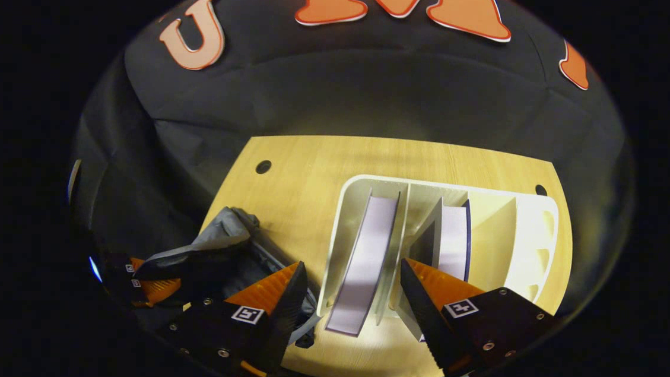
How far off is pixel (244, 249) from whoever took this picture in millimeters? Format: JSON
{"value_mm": 335}
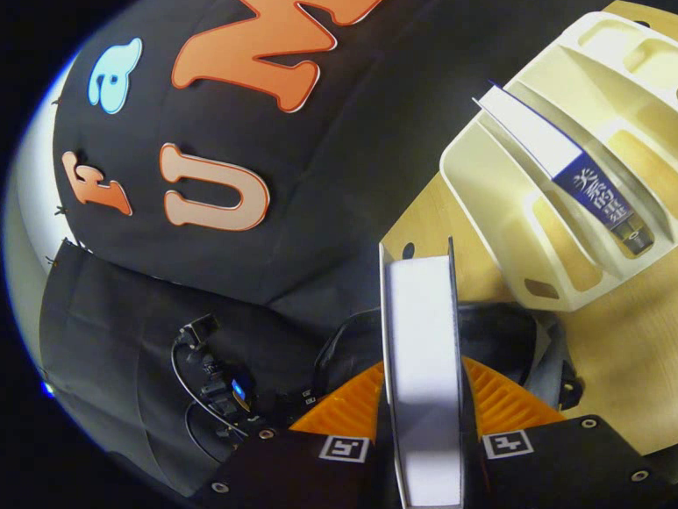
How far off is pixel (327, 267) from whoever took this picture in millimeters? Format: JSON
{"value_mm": 931}
